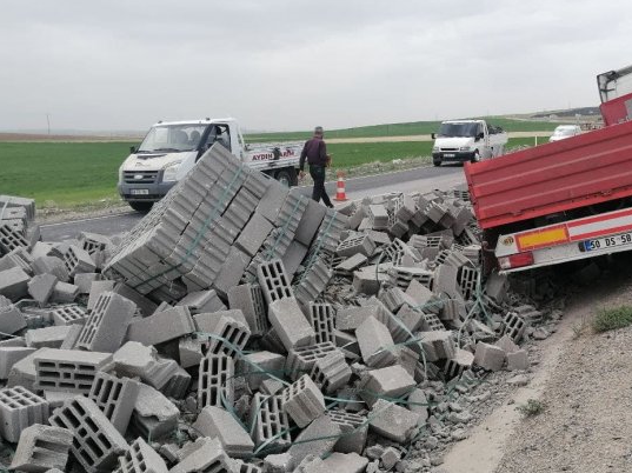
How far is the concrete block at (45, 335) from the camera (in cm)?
583.2
